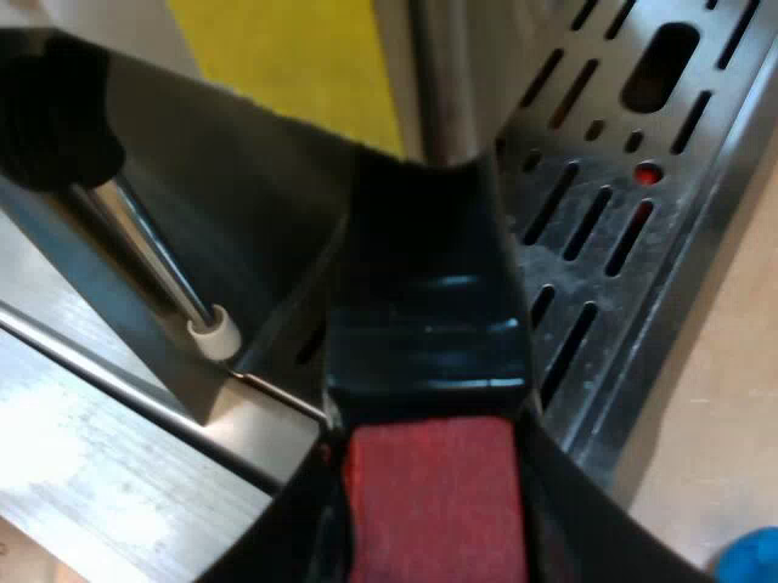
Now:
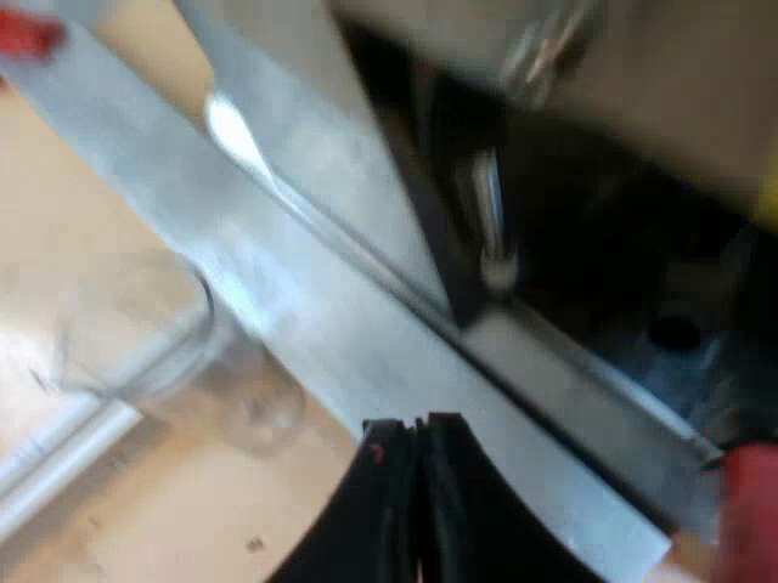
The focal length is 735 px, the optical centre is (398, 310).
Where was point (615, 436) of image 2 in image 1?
hidden
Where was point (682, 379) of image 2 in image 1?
hidden
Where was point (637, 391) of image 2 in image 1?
hidden
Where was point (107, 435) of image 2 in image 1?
out of view
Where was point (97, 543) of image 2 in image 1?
out of view
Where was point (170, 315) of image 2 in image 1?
out of view
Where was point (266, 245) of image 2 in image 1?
out of view
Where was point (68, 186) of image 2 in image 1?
out of view
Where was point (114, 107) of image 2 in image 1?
out of view
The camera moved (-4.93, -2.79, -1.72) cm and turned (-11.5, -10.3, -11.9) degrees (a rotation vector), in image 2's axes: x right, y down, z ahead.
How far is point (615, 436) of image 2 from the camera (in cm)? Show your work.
Match in image 1: hidden, so can't triangulate
Depth ≈ 24.9 cm
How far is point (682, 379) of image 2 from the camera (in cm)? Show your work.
Match in image 1: hidden, so can't triangulate
Depth ≈ 25.0 cm
